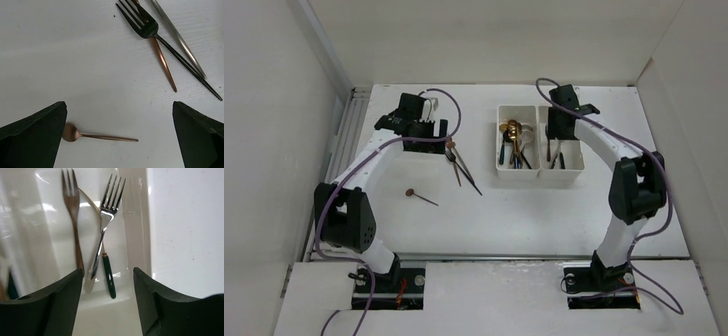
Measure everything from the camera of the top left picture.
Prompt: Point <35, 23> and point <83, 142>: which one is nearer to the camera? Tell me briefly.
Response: Should be point <35, 23>.

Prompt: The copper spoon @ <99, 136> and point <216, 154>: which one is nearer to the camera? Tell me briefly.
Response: Should be point <216, 154>.

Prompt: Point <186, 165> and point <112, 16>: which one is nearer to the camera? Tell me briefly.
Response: Should be point <186, 165>.

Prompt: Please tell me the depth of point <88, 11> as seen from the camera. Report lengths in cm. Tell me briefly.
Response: 24.5 centimeters.

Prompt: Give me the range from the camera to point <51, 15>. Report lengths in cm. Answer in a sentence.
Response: I'd say 24.5 centimeters.

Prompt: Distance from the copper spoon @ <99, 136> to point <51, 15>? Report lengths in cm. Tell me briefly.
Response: About 18.5 centimeters, straight-line.

